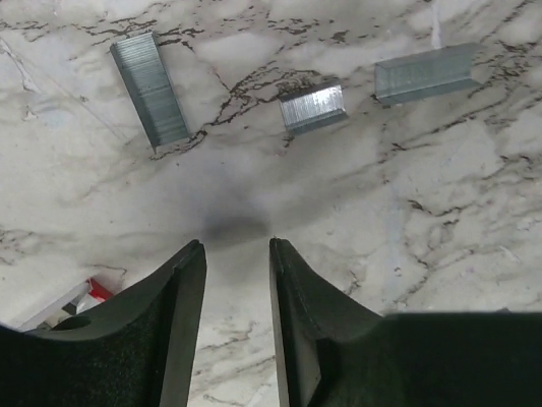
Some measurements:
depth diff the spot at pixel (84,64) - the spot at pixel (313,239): -5.2 cm
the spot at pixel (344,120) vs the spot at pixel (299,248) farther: The spot at pixel (299,248)
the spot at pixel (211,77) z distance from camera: 12.3 cm
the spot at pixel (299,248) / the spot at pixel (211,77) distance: 7.9 cm
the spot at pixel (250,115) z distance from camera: 13.2 cm
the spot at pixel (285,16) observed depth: 11.8 cm
